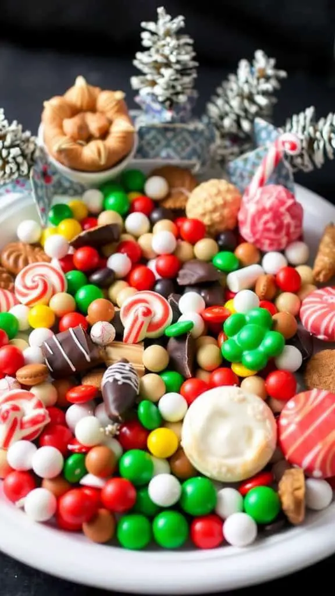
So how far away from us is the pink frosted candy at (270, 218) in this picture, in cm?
71.2 cm

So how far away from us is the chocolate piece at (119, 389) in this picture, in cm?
63.1 cm

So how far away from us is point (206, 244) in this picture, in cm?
71.9 cm

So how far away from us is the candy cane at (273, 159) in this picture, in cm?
73.0 cm

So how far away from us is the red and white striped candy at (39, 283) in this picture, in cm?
69.1 cm

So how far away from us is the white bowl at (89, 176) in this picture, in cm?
73.0 cm

